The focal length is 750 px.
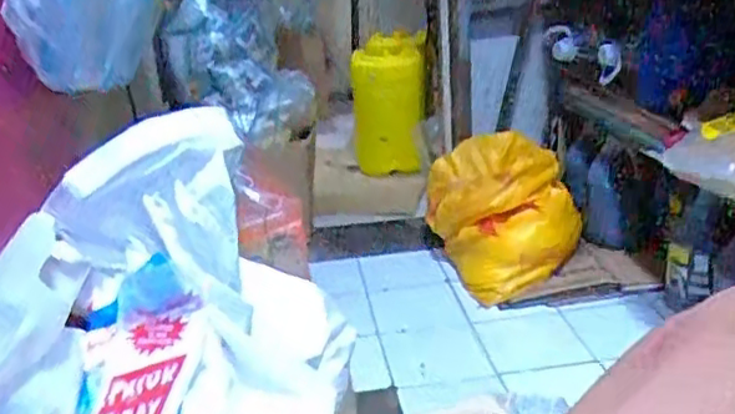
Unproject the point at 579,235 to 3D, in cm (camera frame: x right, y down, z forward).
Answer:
(50.5, 6.7, 177.4)

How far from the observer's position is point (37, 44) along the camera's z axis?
827 millimetres

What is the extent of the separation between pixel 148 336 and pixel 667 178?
42.08 inches

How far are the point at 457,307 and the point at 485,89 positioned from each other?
55.0 cm

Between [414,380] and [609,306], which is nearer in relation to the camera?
[414,380]

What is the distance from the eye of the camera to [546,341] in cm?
164.9

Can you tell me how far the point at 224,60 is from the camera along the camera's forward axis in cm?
173.8

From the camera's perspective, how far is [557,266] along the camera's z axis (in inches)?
68.95

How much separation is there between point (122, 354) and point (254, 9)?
1198 mm

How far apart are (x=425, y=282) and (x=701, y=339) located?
1.466m

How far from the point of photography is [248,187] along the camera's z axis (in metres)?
1.454

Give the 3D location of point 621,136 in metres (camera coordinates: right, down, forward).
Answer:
(0.517, -0.144, 1.523)

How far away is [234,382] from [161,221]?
175 millimetres

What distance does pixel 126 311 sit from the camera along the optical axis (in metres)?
0.732

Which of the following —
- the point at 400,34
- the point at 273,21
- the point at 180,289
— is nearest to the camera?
the point at 180,289

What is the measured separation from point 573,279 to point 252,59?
3.032ft

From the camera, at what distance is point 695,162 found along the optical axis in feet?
4.066

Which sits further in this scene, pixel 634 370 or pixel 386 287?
pixel 386 287

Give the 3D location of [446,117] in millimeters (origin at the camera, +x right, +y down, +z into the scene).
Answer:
(220, -248, 2074)

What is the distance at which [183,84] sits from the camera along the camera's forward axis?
1680 millimetres

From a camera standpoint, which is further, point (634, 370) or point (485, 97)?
point (485, 97)

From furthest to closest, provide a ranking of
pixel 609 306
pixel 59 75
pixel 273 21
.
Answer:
pixel 273 21, pixel 609 306, pixel 59 75

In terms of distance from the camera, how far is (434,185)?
1944 mm
